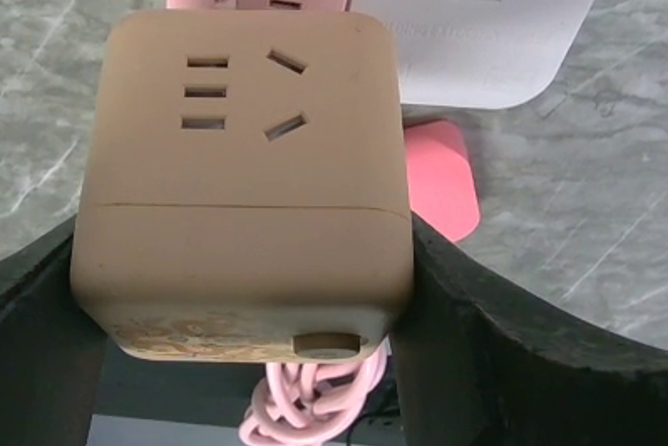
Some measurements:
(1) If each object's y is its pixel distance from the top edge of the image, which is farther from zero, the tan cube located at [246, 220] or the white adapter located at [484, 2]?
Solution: The tan cube.
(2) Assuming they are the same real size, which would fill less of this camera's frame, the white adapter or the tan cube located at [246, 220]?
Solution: The white adapter.
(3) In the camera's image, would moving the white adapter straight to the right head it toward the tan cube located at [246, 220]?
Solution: No.
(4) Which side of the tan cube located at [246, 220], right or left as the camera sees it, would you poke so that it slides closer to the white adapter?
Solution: Left.
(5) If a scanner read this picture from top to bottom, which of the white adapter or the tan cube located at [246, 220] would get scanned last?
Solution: The tan cube.
